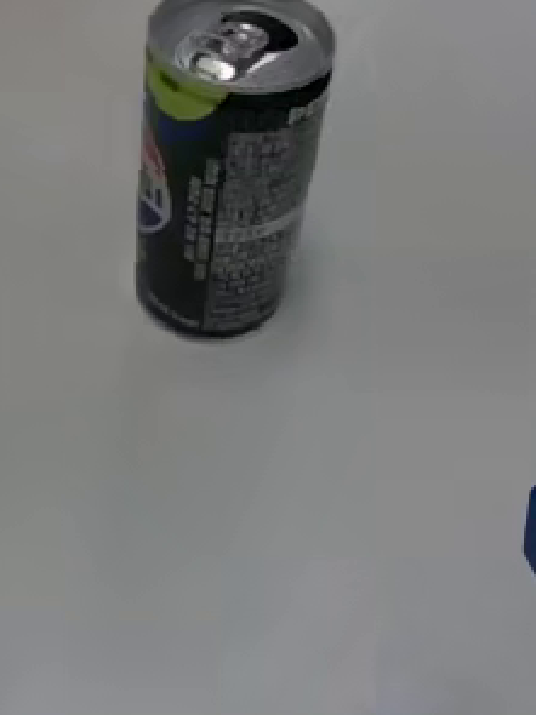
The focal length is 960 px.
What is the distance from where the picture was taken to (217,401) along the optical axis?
0.994 ft

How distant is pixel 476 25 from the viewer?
46.4cm

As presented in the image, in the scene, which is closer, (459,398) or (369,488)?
(369,488)

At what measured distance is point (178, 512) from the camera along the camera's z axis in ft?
0.91

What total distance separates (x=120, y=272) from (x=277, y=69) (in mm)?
109

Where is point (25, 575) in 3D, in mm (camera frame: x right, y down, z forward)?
(-65, 58, 257)

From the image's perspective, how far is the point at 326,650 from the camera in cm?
25.8

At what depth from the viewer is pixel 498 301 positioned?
348mm

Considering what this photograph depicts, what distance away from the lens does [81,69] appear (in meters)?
0.40

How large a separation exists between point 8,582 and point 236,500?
68 mm

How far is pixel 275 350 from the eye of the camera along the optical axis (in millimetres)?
319

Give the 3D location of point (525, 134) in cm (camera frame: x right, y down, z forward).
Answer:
(11.0, -9.7, 41.4)

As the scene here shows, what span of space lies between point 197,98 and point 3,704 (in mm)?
159

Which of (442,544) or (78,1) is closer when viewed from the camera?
(442,544)

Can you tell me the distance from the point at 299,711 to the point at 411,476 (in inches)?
3.12

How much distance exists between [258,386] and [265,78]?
0.341 feet

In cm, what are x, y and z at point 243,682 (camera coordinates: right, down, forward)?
(-0.7, 8.1, 25.0)

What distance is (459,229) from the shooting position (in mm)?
370

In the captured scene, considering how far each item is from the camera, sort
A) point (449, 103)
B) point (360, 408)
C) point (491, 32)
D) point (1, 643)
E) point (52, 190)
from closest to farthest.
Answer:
point (1, 643) < point (360, 408) < point (52, 190) < point (449, 103) < point (491, 32)

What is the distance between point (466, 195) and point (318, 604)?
0.615ft

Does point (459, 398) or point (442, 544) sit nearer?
point (442, 544)

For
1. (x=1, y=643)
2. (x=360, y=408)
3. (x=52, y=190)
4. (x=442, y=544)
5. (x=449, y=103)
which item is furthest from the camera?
(x=449, y=103)

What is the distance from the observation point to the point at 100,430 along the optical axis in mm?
289
